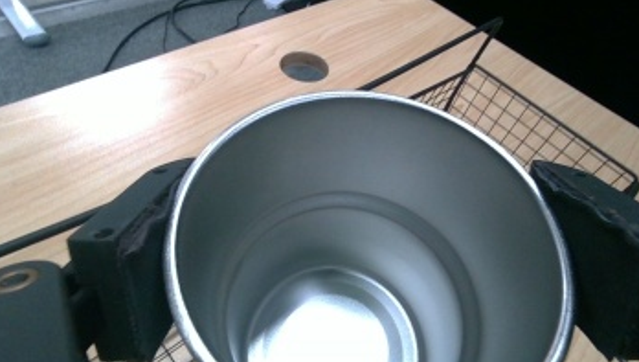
(1) Work out how far the basket at x=520, y=124 is from the camera's viewpoint.
Solution: 0.389 m
(2) Seen from the camera, which is farther off, the point at x=90, y=52 or the cup at x=364, y=243?
Solution: The point at x=90, y=52
(3) Tell me the distance from the camera to the point at x=616, y=206.
Solution: 0.071 m
(4) How far is the point at x=533, y=219 from where the picture was taken?
Solution: 0.081 m
(5) the depth at the point at x=610, y=316?
Solution: 0.068 m
(6) depth of the point at x=243, y=87
Solution: 0.370 m
(7) camera to the point at x=551, y=296 distance pls
Solution: 0.072 m
(8) What distance separates the cup at x=364, y=243 from the point at x=616, y=206?
Solution: 0.061 m
